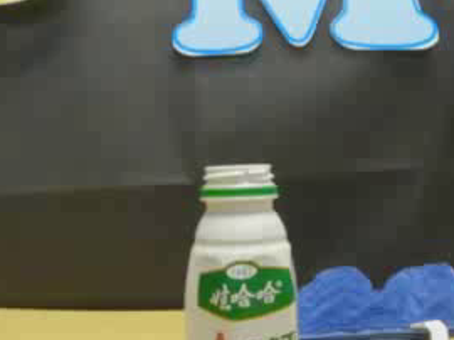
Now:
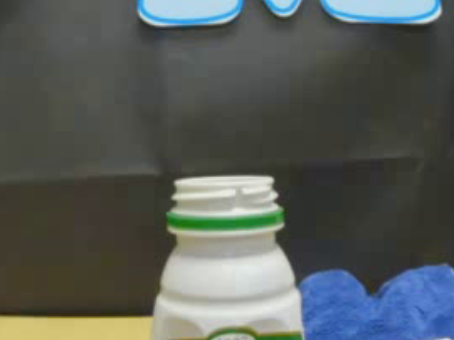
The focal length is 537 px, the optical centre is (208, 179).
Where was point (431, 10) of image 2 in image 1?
[429, 37]
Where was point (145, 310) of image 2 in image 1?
[180, 289]
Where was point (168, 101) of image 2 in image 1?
[199, 121]
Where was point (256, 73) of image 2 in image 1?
[275, 95]
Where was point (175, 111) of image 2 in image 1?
[205, 129]
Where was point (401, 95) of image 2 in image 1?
[403, 112]
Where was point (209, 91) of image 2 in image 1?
[235, 111]
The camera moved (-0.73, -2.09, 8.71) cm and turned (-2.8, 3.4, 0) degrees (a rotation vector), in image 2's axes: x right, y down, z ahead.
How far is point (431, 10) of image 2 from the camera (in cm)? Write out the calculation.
Match in image 1: (429, 37)
Lens distortion: too large to triangulate
Depth by eye ≈ 58.0 cm
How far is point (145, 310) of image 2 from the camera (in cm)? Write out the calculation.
Match in image 1: (180, 289)
Lens distortion: too large to triangulate
Depth by eye ≈ 59.4 cm
